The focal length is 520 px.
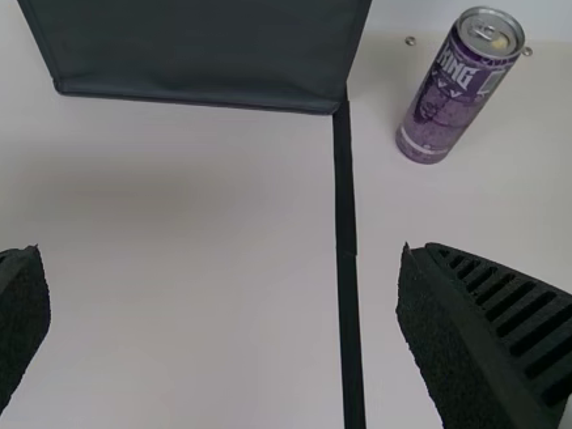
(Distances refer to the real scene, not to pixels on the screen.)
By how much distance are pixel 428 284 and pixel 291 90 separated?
0.448m

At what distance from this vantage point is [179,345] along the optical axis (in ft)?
1.384

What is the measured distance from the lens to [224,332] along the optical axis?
431 millimetres

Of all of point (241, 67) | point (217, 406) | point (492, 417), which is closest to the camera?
point (492, 417)

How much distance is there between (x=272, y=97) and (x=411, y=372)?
0.295 m

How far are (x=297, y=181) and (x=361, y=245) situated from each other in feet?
0.290

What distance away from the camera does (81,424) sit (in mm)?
386

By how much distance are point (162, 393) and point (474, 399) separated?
0.367 meters

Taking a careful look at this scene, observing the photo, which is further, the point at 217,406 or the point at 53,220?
the point at 53,220

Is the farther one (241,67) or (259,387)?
(241,67)

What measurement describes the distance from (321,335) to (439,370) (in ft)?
1.165

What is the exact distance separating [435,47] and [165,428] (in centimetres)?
49.8

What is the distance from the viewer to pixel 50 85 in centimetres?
52.4

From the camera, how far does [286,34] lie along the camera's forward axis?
1.511ft

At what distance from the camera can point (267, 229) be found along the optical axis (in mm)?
479

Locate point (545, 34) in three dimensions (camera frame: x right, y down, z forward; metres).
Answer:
(0.308, -0.214, 0.629)

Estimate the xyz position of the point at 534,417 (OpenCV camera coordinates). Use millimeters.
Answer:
(32, 27, 68)

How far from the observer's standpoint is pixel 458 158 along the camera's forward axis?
0.541 meters

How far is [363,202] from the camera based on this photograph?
504mm

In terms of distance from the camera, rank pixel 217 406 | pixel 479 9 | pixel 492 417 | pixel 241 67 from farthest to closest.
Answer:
pixel 241 67 → pixel 479 9 → pixel 217 406 → pixel 492 417

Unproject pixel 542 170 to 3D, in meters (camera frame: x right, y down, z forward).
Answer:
(0.266, -0.045, 0.546)

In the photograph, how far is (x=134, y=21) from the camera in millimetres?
447

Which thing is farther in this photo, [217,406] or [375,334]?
[375,334]
